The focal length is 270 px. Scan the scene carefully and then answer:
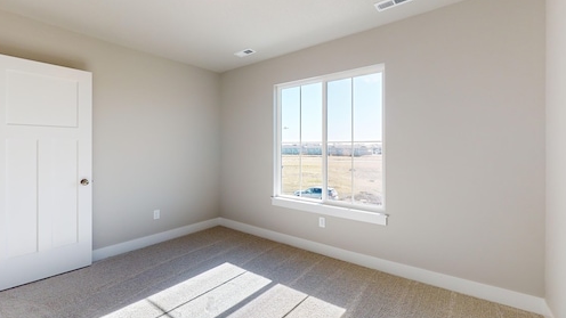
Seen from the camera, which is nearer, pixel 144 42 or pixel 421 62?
pixel 421 62

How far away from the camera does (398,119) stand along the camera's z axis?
2845mm

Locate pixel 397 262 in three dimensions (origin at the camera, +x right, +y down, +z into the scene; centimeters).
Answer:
(120, 110, 282)

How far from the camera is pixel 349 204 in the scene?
3.28 meters

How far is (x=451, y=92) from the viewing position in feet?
8.35

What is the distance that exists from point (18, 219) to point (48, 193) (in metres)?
0.32

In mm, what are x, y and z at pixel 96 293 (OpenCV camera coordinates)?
(-1704, 1236, 2404)

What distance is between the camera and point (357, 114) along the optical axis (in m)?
3.23

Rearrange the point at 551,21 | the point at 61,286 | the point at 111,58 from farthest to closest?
the point at 111,58 > the point at 61,286 > the point at 551,21

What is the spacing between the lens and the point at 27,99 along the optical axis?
8.59ft

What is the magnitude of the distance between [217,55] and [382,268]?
341 cm

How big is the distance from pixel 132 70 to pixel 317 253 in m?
3.35

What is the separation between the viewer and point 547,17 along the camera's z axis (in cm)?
212

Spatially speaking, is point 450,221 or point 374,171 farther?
point 374,171

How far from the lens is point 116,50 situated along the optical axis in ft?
11.2

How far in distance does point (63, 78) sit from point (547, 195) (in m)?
4.50

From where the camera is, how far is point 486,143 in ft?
7.78

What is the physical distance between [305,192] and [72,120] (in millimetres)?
2819

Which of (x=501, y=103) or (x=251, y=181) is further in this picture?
(x=251, y=181)

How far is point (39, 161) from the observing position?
2.67m

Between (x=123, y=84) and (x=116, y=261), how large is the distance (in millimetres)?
2171

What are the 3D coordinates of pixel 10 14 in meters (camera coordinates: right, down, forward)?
(-2.61, -1.38, 2.67)

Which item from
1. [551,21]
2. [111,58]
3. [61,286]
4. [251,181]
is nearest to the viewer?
[551,21]
